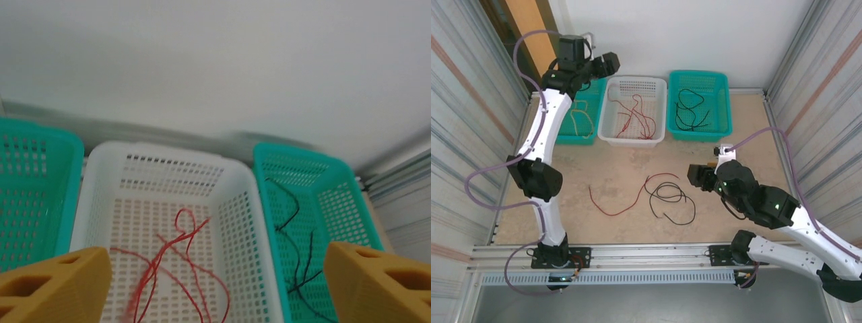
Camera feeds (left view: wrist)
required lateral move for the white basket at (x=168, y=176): left
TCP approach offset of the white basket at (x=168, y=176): 13 inches
